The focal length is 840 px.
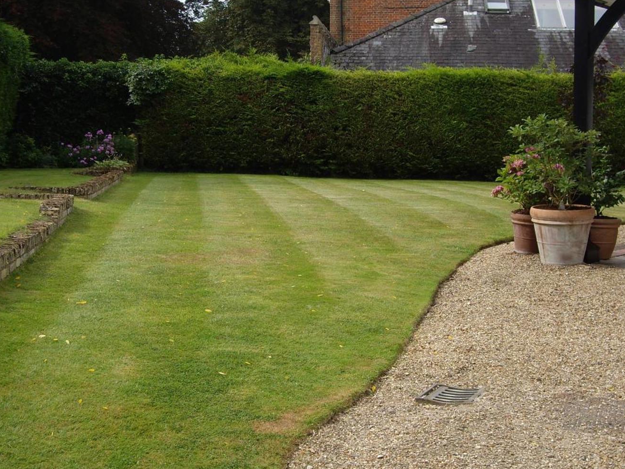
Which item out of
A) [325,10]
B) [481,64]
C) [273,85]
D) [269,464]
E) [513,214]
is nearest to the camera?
[269,464]

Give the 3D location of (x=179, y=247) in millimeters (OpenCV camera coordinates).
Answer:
(-1684, 165, 10560)

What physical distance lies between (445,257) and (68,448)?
7130 mm

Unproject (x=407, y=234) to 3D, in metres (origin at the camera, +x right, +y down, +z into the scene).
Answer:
(1.42, 0.01, 12.64)

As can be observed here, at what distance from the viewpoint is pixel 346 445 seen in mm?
5148

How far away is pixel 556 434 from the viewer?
209 inches

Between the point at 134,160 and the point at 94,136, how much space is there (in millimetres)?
1387

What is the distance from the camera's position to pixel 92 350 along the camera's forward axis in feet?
20.9

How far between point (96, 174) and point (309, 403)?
522 inches

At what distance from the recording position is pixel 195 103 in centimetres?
2293

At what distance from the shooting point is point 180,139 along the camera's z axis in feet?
75.7

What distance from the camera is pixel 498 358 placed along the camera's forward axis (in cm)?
701

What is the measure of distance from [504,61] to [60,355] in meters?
23.7

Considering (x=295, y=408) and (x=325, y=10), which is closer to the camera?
(x=295, y=408)

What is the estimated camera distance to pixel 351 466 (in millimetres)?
4832

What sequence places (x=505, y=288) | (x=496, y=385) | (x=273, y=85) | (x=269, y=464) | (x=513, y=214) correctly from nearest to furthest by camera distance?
(x=269, y=464) < (x=496, y=385) < (x=505, y=288) < (x=513, y=214) < (x=273, y=85)

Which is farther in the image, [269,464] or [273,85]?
[273,85]

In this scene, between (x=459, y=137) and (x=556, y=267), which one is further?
(x=459, y=137)

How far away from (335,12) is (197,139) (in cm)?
1423

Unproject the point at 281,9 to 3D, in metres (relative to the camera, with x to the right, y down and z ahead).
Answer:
(-1.71, -12.41, 46.73)

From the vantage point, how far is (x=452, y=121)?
76.7 ft

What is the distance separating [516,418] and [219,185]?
1399 centimetres

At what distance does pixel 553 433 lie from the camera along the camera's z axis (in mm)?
5336
